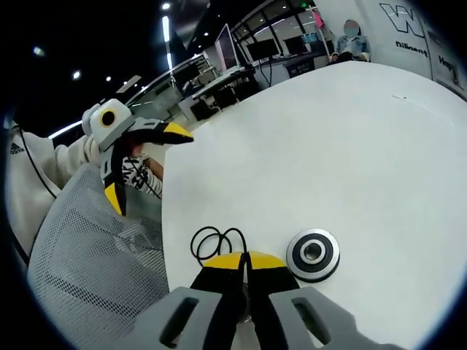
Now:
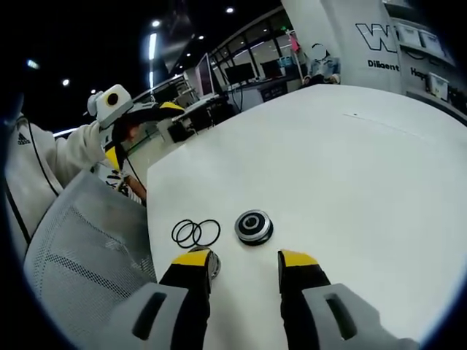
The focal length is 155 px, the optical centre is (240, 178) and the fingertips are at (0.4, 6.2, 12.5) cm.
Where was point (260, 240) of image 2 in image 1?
[322, 278]
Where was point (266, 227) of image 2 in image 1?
[334, 262]
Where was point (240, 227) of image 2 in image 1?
[295, 258]
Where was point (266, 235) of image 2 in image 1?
[332, 271]
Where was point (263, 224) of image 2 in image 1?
[331, 256]
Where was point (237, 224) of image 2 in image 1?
[290, 250]
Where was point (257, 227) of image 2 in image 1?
[321, 261]
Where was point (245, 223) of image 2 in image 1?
[303, 253]
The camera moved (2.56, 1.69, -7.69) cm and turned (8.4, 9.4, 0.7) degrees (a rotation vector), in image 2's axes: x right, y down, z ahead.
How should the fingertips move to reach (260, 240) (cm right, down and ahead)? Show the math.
In image 1: (322, 278)
Lens distortion: too large to triangulate
Estimated depth ~ 15.8 cm
Right of the camera ~ 2.1 cm
Down from the camera ~ 6.7 cm
Offset = (right, down, depth) - fingertips = (2.1, 6.7, 15.8) - (0.4, 6.2, 12.5) = (1.7, 0.5, 3.3) cm
Between the fingers? no
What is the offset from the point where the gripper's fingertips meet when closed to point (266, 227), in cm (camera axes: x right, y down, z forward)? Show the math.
In image 1: (334, 262)
Lens distortion: too large to triangulate
Estimated depth ~ 15.9 cm
Right of the camera ~ 2.8 cm
Down from the camera ~ 5.3 cm
Offset = (right, down, depth) - fingertips = (2.8, 5.3, 15.9) - (0.4, 6.2, 12.5) = (2.4, -0.9, 3.4) cm
Between the fingers? no
